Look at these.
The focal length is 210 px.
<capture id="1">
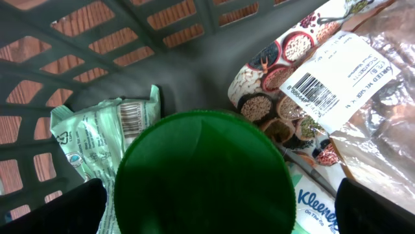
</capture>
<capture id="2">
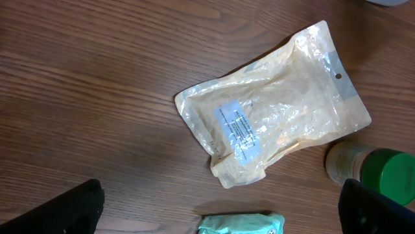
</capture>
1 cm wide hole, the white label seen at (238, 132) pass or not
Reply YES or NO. NO
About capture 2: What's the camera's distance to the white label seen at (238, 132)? 25 cm
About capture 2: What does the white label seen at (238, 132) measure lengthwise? 7 cm
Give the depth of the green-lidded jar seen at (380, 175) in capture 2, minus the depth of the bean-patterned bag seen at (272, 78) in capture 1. 11 cm
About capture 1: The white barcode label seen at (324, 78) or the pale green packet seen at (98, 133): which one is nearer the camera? the white barcode label
